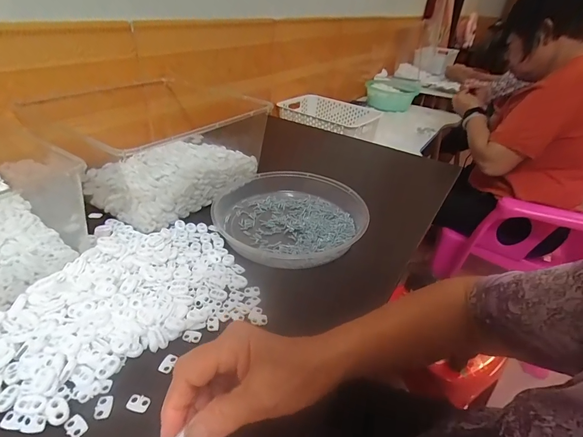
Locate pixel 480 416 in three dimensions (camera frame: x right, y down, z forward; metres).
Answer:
(0.210, 0.219, 0.365)

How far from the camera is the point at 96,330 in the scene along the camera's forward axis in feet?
1.05

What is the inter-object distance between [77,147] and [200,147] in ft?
0.77

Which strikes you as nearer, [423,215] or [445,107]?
[423,215]

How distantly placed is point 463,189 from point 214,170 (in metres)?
0.96

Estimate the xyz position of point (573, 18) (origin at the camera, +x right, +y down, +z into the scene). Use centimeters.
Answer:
(78.0, -55.3, 90.9)

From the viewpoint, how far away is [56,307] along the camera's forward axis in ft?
1.12

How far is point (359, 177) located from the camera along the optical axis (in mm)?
927

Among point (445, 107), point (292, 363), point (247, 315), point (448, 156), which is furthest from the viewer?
point (448, 156)

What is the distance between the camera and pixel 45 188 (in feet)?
1.62

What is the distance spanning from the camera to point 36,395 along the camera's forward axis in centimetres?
27.8

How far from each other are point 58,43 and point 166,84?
211 mm

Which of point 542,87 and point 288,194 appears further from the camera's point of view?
point 542,87

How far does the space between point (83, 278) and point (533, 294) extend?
441 millimetres

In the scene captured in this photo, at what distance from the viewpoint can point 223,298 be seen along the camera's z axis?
0.39 meters

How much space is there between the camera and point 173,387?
21.7 centimetres

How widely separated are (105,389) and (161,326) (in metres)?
0.07

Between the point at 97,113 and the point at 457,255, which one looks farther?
the point at 457,255

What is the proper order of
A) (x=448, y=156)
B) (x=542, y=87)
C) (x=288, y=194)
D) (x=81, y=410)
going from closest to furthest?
(x=81, y=410) < (x=288, y=194) < (x=542, y=87) < (x=448, y=156)

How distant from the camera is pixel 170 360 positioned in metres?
0.32

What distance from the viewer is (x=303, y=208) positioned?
1.854 ft

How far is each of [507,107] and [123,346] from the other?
1.19 metres

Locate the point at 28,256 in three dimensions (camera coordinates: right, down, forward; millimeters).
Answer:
(-333, 49, 418)
